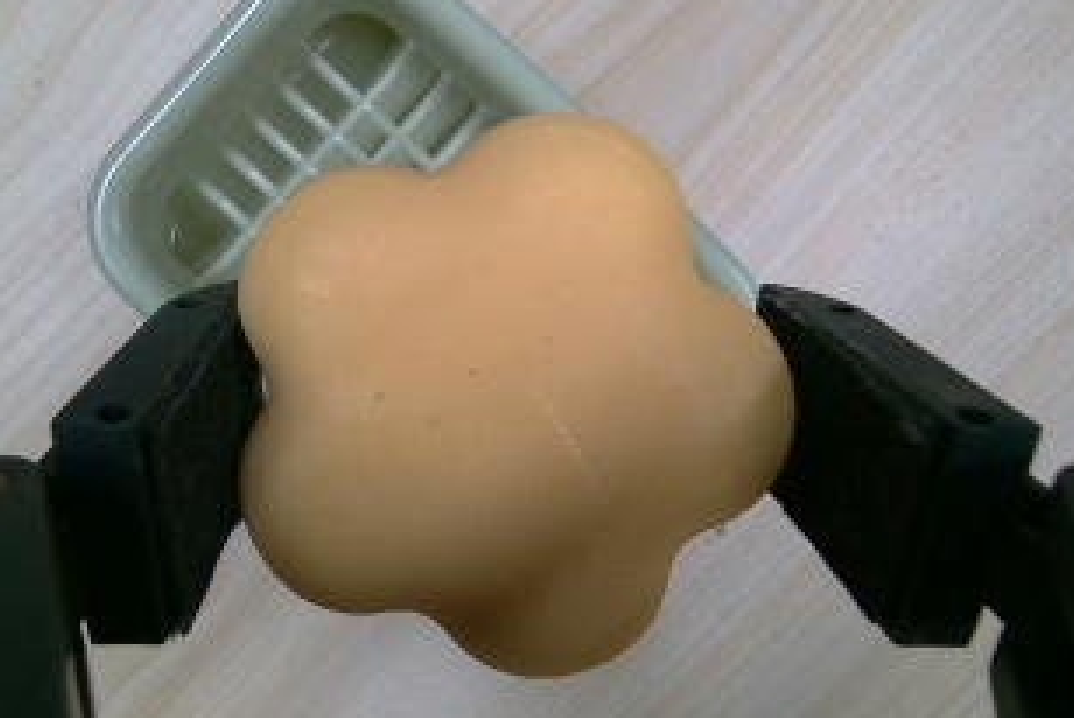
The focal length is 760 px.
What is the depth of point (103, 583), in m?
0.07
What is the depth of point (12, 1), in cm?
17.2
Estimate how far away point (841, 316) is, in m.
0.09
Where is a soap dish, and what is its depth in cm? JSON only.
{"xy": [355, 71], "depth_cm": 16.2}
